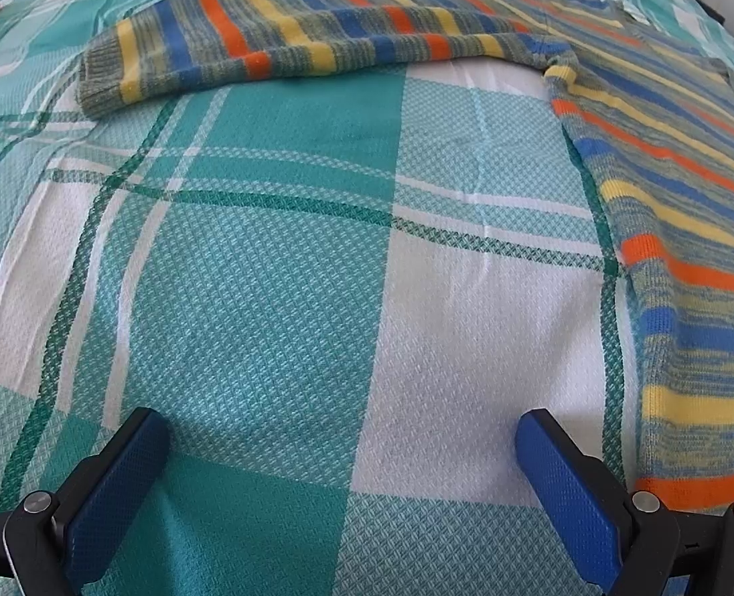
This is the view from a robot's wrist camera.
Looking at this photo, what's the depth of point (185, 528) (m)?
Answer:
0.078 m
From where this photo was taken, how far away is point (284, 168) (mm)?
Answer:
131 mm
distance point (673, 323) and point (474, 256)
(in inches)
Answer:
2.8 in
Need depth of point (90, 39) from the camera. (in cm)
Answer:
17.4 cm
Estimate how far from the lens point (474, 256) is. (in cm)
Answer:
12.0 cm
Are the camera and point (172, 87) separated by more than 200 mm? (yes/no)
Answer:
no
